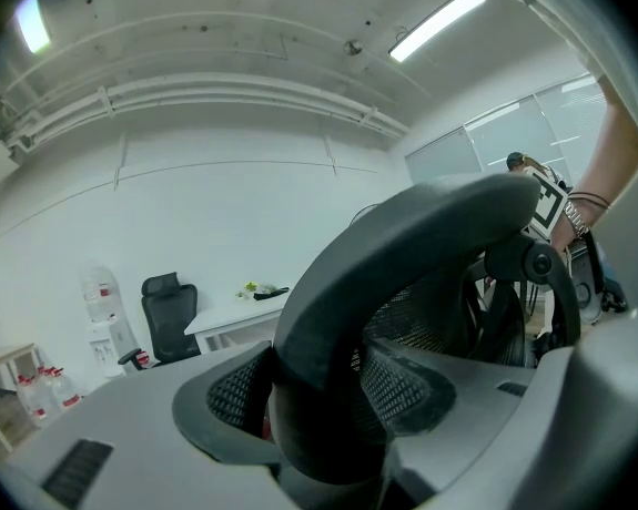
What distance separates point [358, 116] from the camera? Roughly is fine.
About 2.19 metres.
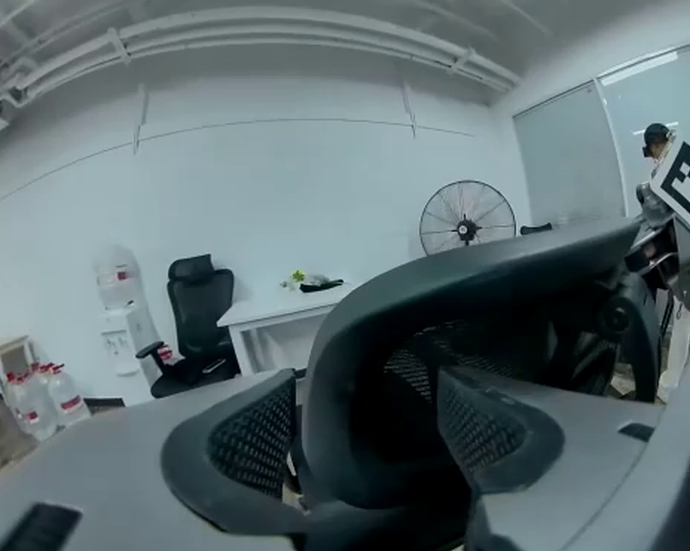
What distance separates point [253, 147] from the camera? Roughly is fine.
About 1.80 metres.
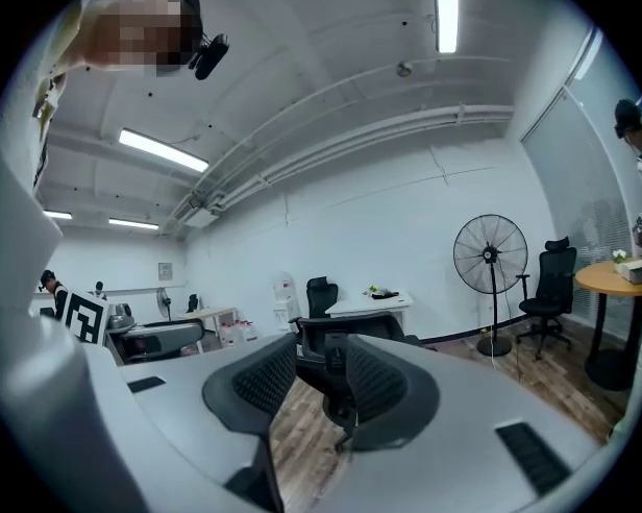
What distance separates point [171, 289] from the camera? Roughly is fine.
About 4.34 metres.
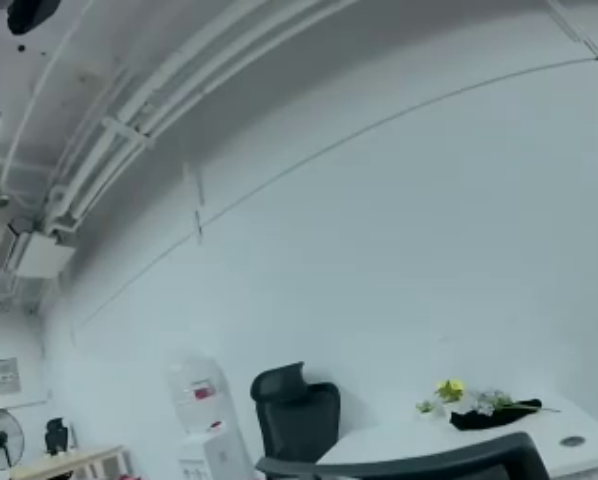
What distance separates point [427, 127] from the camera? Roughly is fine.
About 1.53 metres.
